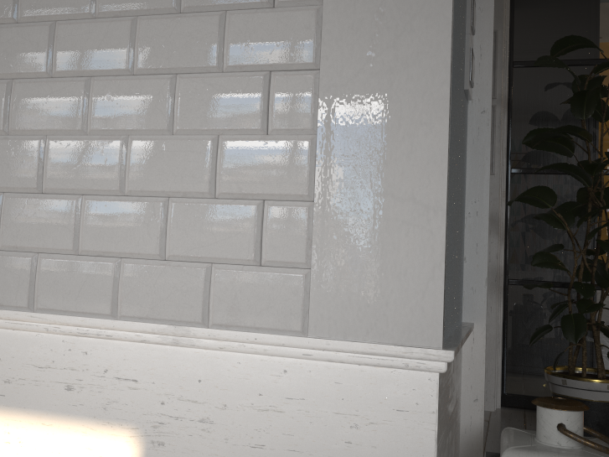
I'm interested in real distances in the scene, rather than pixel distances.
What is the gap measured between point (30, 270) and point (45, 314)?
0.09 metres

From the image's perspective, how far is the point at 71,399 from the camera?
1.46 meters

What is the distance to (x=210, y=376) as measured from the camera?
1387 millimetres

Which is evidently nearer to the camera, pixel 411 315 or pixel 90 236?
pixel 411 315

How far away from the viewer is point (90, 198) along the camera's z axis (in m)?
1.45

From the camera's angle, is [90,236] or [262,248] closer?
[262,248]

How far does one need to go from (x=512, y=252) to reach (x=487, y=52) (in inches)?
89.7

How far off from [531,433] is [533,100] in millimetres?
2687

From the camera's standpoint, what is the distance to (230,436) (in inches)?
54.0

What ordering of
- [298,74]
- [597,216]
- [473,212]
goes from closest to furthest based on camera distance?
[298,74] < [473,212] < [597,216]

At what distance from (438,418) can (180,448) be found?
478 millimetres

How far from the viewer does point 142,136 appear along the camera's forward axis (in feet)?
4.68

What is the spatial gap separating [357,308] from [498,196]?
2.70 m

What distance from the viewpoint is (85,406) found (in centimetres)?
146

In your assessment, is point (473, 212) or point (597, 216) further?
point (597, 216)

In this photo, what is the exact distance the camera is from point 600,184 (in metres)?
3.56

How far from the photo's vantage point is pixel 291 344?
1321 mm

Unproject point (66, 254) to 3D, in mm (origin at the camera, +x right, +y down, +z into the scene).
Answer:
(-482, 53, 1485)

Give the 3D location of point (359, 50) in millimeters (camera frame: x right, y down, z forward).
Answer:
(98, -316, 1310)

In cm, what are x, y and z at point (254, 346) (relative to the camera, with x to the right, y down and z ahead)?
(-9, 21, 135)

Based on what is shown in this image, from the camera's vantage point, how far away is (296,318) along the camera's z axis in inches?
52.0

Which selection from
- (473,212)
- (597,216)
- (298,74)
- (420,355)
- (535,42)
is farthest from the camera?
(535,42)

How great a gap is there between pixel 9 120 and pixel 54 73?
0.14 metres
